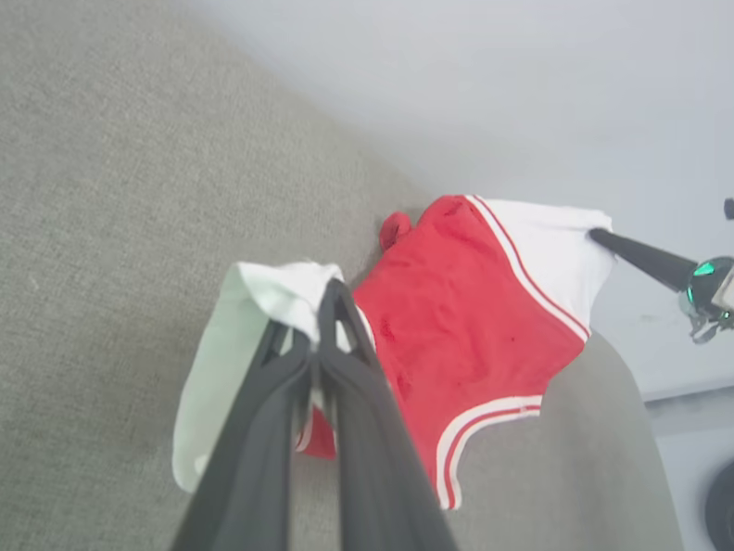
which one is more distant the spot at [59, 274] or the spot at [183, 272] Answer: The spot at [183, 272]
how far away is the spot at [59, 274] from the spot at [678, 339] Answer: 43 inches
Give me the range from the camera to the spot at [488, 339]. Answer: 15 inches
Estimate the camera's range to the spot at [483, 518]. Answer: 14 inches
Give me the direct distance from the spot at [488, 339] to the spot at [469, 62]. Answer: 13 inches
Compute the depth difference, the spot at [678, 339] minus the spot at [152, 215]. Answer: 27 inches
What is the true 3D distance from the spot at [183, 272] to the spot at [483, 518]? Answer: 11 inches
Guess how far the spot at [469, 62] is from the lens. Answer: 20 inches
